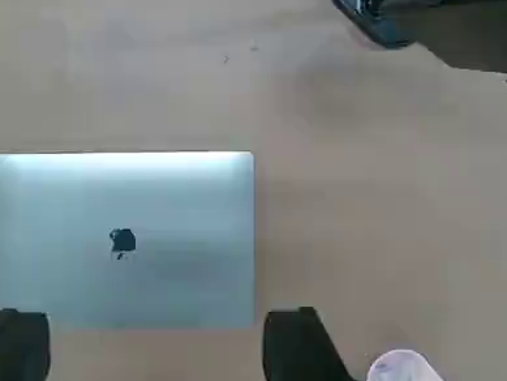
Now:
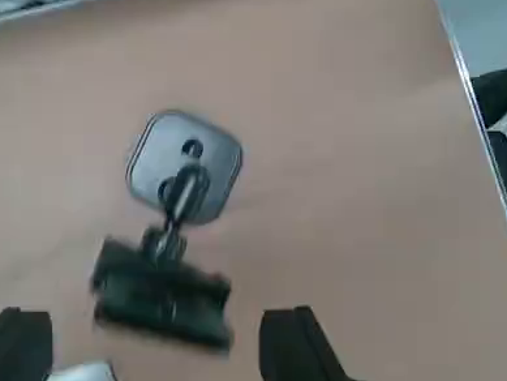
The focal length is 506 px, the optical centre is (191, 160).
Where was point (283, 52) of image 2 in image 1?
out of view
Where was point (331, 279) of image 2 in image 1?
[494, 148]
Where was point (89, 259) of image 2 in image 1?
[262, 45]
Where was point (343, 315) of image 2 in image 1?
[491, 186]
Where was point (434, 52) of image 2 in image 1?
out of view
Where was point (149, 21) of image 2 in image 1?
out of view
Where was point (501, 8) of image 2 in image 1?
out of view
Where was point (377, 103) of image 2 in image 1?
out of view
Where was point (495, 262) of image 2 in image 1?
out of view
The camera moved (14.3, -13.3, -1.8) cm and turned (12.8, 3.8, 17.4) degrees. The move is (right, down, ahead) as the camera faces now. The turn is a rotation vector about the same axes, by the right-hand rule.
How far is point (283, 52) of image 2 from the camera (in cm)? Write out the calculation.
In image 1: out of view, so can't triangulate
Depth ≈ 66.0 cm
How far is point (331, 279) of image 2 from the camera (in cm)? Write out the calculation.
In image 1: (494, 148)
Lens distortion: small
Corrected for the turn = (494, 148) rotated by (-12.8, -3.8, -17.4) degrees = (451, 176)
Shift in x = 451 - 331 = 120 px
Pixels from centre = 451 - 191 = 260 px
Depth = (focal length × move right - pixels from centre × move ahead) / shift = (506 × 14.3 - 260 × (-1.8)) / 120 = (7235.8 - (-468)) / 120 = 7703.8 / 120 = 64.2 cm
